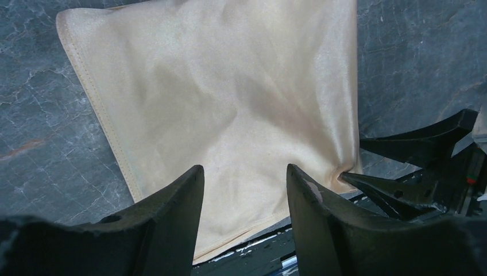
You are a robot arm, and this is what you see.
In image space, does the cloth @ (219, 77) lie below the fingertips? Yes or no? no
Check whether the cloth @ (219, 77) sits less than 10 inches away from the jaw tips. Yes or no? yes
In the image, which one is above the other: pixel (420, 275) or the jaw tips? the jaw tips
